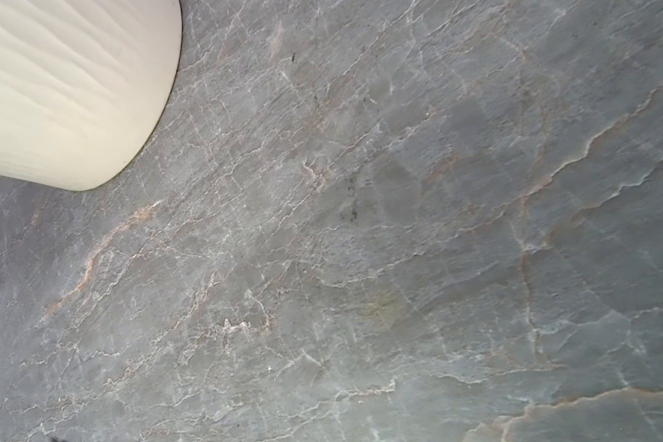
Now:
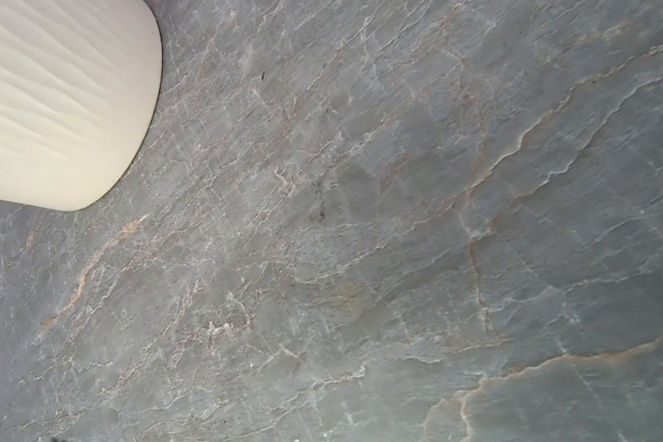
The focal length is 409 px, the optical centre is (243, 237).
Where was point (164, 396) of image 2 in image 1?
[173, 393]
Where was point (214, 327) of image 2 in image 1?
[229, 325]
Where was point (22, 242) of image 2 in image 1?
[27, 220]
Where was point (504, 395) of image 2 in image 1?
[553, 425]
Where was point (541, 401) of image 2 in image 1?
[595, 436]
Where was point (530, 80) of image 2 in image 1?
[604, 79]
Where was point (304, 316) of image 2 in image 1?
[330, 321]
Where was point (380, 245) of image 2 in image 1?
[419, 251]
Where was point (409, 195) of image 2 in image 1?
[455, 198]
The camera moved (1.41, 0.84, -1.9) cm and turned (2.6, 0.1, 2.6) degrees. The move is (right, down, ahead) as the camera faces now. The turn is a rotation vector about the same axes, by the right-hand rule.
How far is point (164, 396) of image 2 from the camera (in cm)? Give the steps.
In image 1: (173, 393)
Lens distortion: small, but non-square pixels can throw off triangulation
Depth ≈ 30.8 cm
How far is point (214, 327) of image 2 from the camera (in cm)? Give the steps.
In image 1: (229, 325)
Lens distortion: small
With the camera's turn undone = (229, 325) rotated by (-2.6, -0.1, -2.6) degrees = (233, 345)
Parallax in x = 233 − 214 = 19 px
Pixels from centre = 233 − 243 = -10 px
Depth = (focal length × move right − pixels from centre × move ahead) / parallax = (409 × 1.41 − (-10) × (-1.9)) / 19 = (576.69 − 19) / 19 = 557.69 / 19 = 29.4 cm
